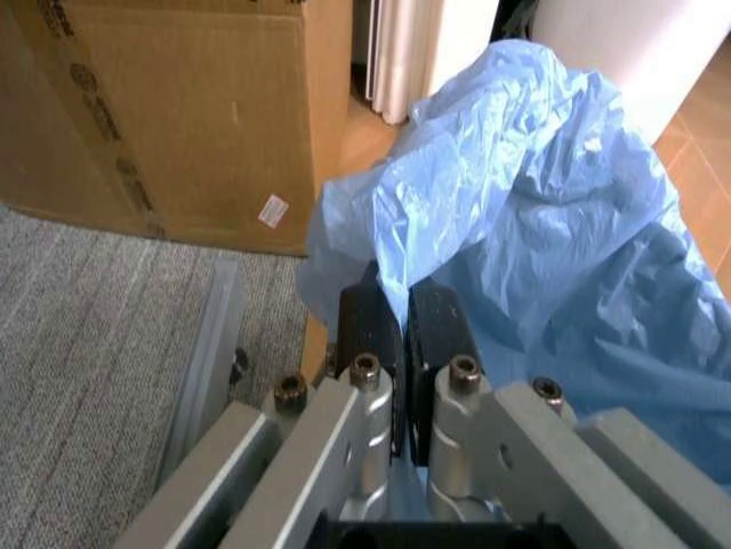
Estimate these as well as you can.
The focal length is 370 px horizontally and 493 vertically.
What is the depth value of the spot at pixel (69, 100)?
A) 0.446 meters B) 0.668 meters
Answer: A)
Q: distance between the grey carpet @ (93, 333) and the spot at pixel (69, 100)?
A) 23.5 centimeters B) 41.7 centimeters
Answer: A)
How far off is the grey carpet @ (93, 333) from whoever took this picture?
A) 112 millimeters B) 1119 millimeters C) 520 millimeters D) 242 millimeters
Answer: C)
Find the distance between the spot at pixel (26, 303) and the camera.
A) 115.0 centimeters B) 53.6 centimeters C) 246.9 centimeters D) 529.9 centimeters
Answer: B)
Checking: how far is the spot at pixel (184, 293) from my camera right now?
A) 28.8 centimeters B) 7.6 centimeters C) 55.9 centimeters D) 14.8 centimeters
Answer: C)
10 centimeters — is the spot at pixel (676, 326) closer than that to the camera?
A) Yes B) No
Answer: B)
